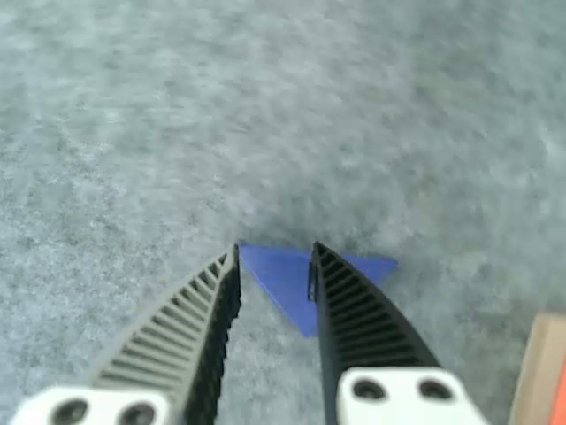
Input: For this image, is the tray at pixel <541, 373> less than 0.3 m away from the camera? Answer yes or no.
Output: yes
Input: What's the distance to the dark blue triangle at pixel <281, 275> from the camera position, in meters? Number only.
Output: 0.157
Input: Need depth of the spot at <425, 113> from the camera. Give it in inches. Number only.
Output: 6.4
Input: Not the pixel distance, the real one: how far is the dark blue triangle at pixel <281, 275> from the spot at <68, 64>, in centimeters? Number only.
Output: 11.7
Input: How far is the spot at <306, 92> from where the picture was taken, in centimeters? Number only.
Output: 15.9
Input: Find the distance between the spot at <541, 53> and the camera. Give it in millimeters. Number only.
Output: 163
